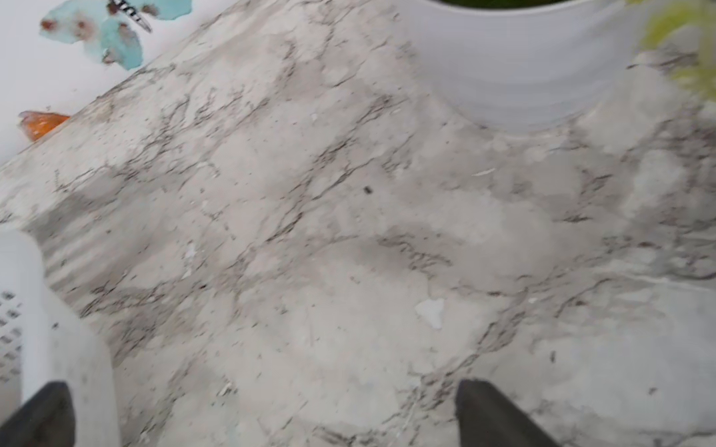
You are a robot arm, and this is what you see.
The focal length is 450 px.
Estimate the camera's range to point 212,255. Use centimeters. about 30.7 centimeters
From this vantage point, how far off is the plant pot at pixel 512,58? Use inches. about 7.9 inches
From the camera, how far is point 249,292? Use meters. about 0.292 meters
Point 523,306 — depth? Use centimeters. about 25.6 centimeters
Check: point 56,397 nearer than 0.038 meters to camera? no
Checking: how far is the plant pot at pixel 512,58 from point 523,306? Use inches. about 4.6 inches
